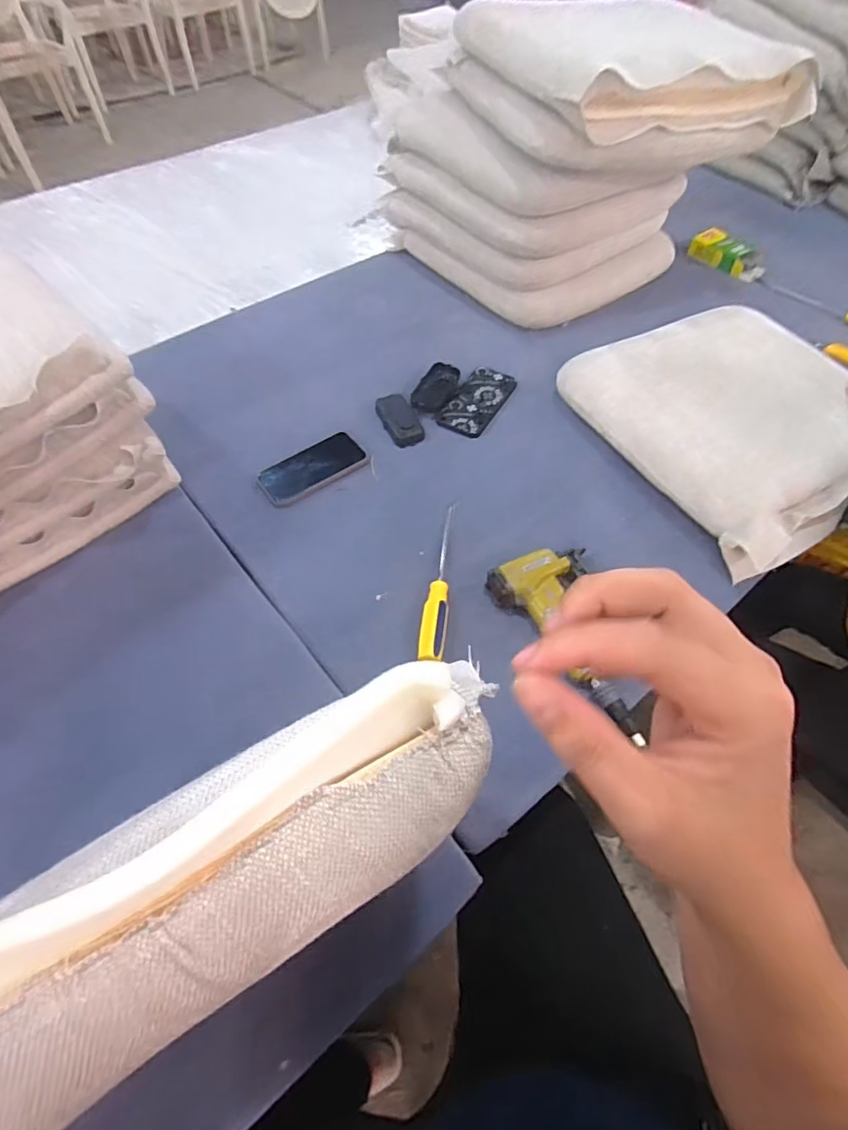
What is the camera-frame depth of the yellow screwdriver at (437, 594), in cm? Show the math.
Edge pixels: (448, 507), (433, 661)
Real size across the view ≈ 20.3 cm
Size in pixels = sqrt((448 - 433)^2 + (661 - 507)^2) = 155 px
Focal length ≈ 540 px
Distance from the camera = focal length * real size / size in pixels = 540 * 20.3 / 155 = 70.7 cm
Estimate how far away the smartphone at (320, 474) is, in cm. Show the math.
Edge pixels: (264, 494), (358, 445)
Real size across the view ≈ 16.4 cm
Size in pixels = sqrt((358 - 264)^2 + (494 - 445)^2) = 106 px
Distance from the camera = focal length * real size / size in pixels = 540 * 16.4 / 106 = 83.5 cm
